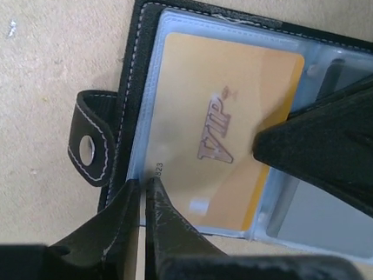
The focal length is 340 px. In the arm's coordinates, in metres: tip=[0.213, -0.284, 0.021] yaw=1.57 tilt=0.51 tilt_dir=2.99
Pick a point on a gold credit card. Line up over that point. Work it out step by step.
Gold credit card: at (228, 127)
Going straight down, the gripper lands at: (143, 177)
Offset right in the image ≈ 0.035 m
Offset up in the image ≈ 0.026 m
Image right, in the arm's axes = (cos(yaw), sin(yaw)) = (cos(1.57), sin(1.57)) = (0.001, 1.000)
Image up, in the arm's axes = (-sin(yaw), cos(yaw)) = (-1.000, 0.001)
Move = offset right × image right + offset up × image up = 0.035 × (0.001, 1.000) + 0.026 × (-1.000, 0.001) = (-0.026, 0.035) m
Goal = tip + move = (0.213, -0.284) + (-0.026, 0.035) = (0.187, -0.249) m
Distance to move = √((-0.026)² + 0.035²) = 0.044 m
Lined up to begin with (within 0.02 m)? 0.044 ≥ 0.02, so no
